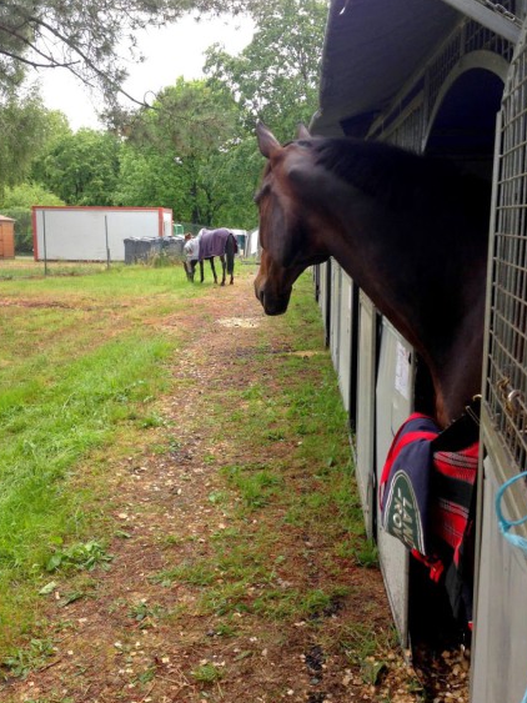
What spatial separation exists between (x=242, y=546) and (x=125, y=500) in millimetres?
1045

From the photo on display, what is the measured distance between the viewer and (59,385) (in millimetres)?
7615

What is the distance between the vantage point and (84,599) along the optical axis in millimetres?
3420

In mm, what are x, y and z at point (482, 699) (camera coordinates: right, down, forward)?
(460, 731, 1446)

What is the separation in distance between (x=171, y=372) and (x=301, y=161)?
19.7ft

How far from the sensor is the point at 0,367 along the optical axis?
8.85m

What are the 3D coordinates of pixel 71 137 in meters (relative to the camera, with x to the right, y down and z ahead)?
(-14.68, -16.36, 53.04)

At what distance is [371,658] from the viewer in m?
2.92

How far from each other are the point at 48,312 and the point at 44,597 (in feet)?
36.6

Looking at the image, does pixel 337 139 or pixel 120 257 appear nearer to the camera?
pixel 337 139

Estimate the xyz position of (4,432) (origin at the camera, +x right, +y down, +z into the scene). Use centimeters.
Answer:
(-229, 72, 611)

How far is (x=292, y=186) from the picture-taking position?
9.05 feet

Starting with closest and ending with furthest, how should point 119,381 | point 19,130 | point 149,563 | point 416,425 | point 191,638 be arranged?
point 416,425 → point 191,638 → point 149,563 → point 119,381 → point 19,130

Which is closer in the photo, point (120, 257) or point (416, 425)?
point (416, 425)

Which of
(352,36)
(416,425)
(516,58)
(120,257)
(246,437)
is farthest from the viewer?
(120,257)

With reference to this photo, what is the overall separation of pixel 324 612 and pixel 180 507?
1536 mm

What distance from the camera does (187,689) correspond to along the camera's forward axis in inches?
109

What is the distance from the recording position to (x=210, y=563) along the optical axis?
12.4 feet

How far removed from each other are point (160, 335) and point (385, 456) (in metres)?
8.08

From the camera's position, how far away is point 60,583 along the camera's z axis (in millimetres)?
3561

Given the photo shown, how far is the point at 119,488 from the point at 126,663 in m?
1.94

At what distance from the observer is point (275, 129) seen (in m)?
25.6

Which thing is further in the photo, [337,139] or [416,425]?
[337,139]
